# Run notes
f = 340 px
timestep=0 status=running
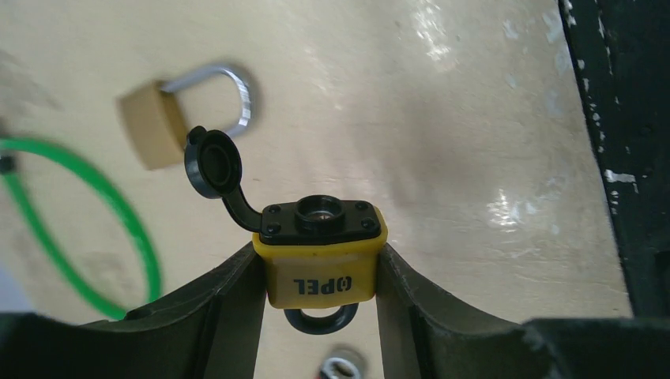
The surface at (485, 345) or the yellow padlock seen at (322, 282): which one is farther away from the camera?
That would be the yellow padlock seen at (322, 282).
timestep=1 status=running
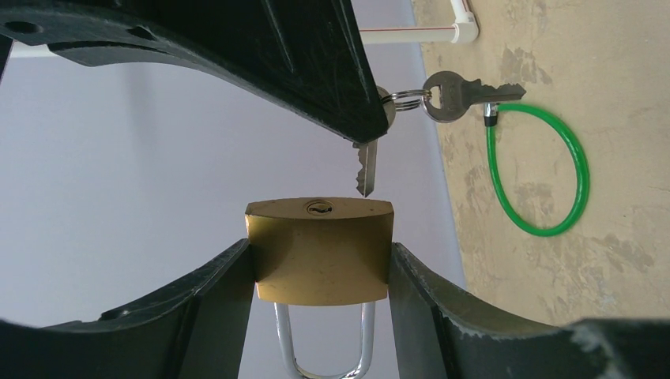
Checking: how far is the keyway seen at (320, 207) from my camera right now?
Looks like 13.3 cm.
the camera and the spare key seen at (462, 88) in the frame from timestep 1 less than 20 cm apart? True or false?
true
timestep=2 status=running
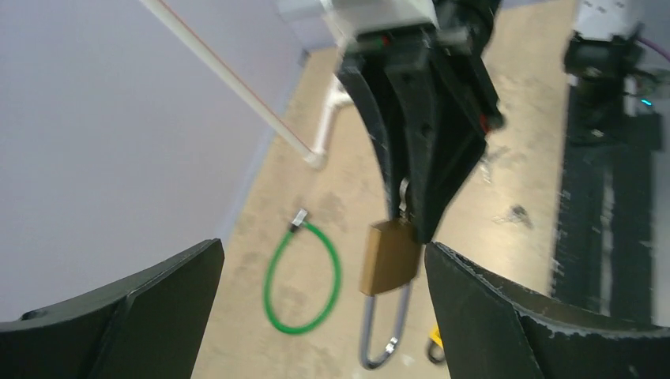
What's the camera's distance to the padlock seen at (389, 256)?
21.4 cm or so.
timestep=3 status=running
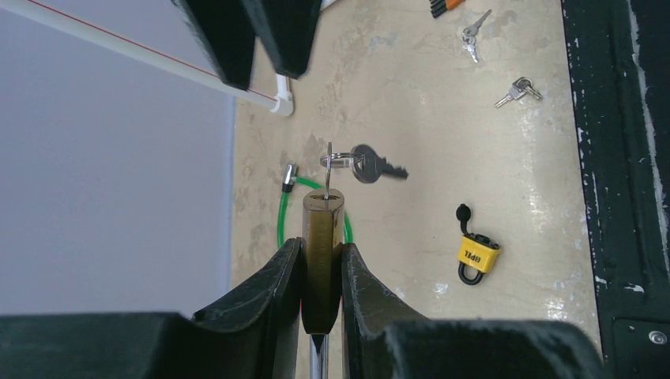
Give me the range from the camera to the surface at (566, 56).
Maybe 42.0 cm.
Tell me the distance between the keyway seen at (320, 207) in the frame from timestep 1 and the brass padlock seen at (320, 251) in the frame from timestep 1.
1.7 cm
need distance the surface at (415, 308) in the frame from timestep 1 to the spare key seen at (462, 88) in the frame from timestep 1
Looks like 8.4 cm.
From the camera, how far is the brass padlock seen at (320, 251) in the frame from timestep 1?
Roughly 12.8 cm.
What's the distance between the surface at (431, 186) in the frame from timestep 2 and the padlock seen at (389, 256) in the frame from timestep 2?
Looks like 5.1 cm.
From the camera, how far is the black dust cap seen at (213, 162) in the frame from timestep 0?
Around 10.8 cm.
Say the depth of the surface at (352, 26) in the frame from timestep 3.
Maybe 64.5 cm.
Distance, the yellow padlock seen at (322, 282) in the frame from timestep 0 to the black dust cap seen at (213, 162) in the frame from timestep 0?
Roughly 5.6 cm in a straight line.
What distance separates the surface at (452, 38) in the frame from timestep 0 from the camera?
Depth: 15.5 cm.
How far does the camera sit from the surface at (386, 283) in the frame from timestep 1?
Maybe 13.9 cm.
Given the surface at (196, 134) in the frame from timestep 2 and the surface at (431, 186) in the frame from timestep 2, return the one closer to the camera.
The surface at (431, 186) in the frame from timestep 2 is nearer.
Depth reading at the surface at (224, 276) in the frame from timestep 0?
Depth: 9.9 cm.
